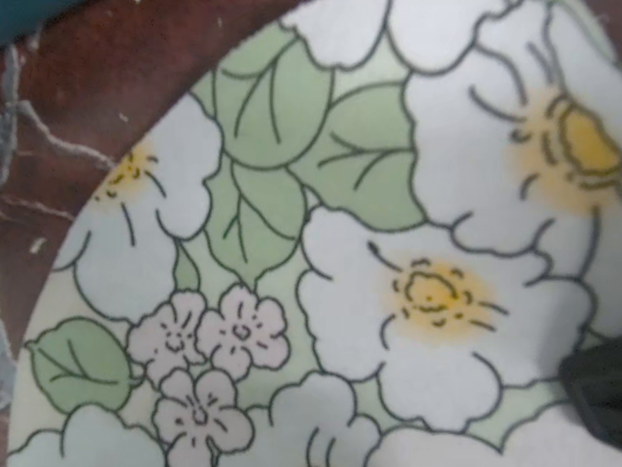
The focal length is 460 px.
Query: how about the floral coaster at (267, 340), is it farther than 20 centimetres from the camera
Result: no
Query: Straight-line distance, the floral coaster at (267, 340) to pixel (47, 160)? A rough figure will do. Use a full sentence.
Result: Going straight from the floral coaster at (267, 340) to pixel (47, 160) covers 6 centimetres.
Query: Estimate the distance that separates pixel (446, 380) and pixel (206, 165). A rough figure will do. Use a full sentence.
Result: The straight-line distance between pixel (446, 380) and pixel (206, 165) is 6 centimetres.
